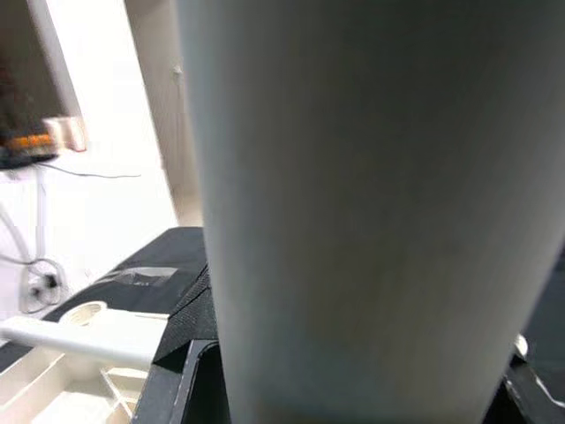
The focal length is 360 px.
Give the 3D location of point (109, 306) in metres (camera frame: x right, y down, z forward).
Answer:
(-0.273, 0.152, 0.567)

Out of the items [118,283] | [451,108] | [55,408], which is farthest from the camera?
[118,283]

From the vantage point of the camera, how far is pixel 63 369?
35.5 centimetres

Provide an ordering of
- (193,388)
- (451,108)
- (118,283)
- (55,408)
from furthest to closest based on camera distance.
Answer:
(118,283) → (55,408) → (193,388) → (451,108)

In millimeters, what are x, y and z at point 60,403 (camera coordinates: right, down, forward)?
(-206, 179, 335)

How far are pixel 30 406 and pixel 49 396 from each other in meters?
0.02

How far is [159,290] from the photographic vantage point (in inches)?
24.06

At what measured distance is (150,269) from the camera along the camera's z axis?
2.329 ft

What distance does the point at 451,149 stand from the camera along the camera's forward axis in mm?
41

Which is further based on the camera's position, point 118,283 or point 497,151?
point 118,283

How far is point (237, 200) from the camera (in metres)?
0.05

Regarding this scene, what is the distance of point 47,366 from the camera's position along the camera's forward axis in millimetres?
364

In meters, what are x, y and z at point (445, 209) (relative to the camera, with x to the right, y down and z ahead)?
(0.020, 0.000, 0.043)

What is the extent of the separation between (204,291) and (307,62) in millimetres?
56

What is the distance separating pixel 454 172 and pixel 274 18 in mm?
27

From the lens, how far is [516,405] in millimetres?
61

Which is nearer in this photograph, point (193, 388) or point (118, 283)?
point (193, 388)

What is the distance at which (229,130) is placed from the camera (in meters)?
0.05

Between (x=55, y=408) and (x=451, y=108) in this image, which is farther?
(x=55, y=408)

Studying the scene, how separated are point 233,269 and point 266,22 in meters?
0.03

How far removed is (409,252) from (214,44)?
0.116 ft

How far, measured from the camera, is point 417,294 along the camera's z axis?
48 mm
